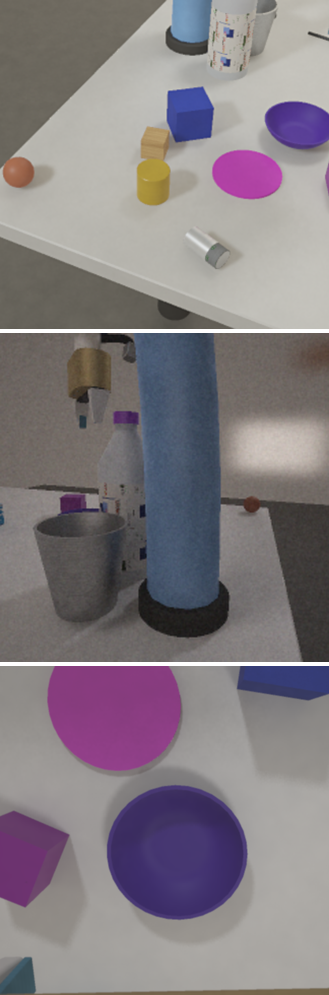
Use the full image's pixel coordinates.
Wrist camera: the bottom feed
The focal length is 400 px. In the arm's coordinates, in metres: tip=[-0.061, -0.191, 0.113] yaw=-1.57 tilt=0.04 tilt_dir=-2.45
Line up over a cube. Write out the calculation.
Cube: at (14, 857)
Spot straight below the gripper: (198, 831)
Offset right in the picture ≈ -0.123 m
Offset up in the picture ≈ -0.005 m
Picture right, in the arm's axes = (cos(yaw), sin(yaw)) = (cos(-1.57), sin(-1.57)) = (0.001, -1.000)
Picture up, in the arm's axes = (-sin(yaw), cos(yaw)) = (1.000, 0.001)
Move = offset right * picture right + offset up * picture up = -0.123 * (0.001, -1.000) + (-0.005) * (1.000, 0.001) = (-0.005, 0.123) m
Target = tip + move = (-0.061, -0.191) + (-0.005, 0.123) = (-0.066, -0.068) m
Distance to move = sqrt((-0.005)^2 + 0.123^2) = 0.123 m
Lined up before moving (within 0.02 m)? 0.123 >= 0.02, so no
